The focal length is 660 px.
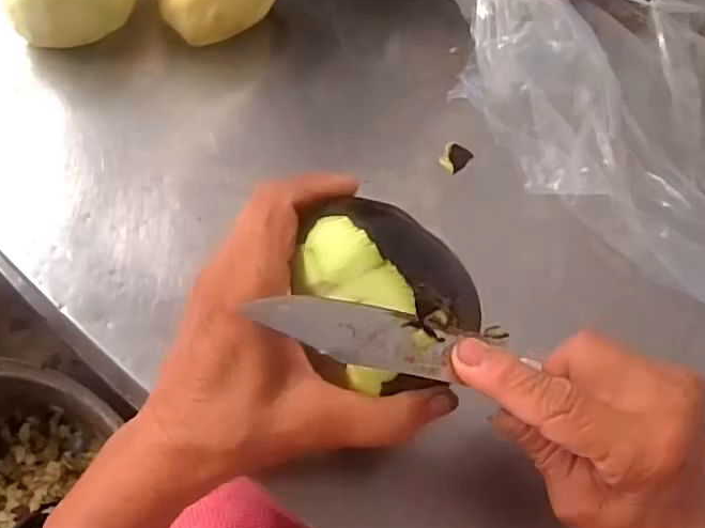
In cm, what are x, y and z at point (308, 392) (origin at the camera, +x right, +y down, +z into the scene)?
(-1.6, 4.9, 24.8)

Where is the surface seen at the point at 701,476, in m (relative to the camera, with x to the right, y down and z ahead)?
(0.143, 0.086, 0.232)

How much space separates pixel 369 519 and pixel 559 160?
0.234 m

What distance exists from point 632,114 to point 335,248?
0.919ft

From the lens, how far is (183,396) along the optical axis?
252 millimetres

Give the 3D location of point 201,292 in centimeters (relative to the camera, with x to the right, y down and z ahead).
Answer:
(-5.9, 1.1, 25.5)

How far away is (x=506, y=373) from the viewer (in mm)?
235

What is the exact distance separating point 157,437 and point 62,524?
6.4cm

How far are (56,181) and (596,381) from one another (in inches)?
11.92

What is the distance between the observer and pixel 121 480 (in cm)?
24.5

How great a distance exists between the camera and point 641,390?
23.3cm

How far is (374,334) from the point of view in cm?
23.8

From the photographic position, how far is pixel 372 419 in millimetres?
247

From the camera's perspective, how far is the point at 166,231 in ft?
1.148

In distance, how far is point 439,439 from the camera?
1.202 ft

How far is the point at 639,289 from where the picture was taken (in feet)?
1.247
